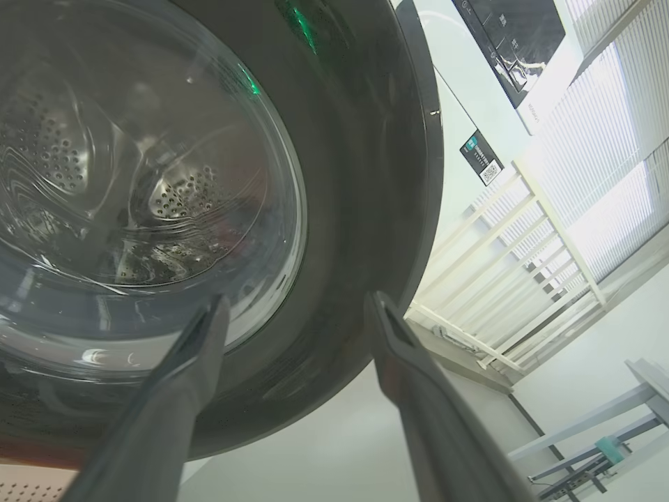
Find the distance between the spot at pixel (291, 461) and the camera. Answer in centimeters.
85.1cm.
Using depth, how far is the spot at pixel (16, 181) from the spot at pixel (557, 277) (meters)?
2.678m.
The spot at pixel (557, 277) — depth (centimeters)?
229.5cm.
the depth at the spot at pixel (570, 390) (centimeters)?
253.2cm.
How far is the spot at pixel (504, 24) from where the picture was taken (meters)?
0.297m.
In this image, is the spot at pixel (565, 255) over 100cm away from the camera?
Yes.
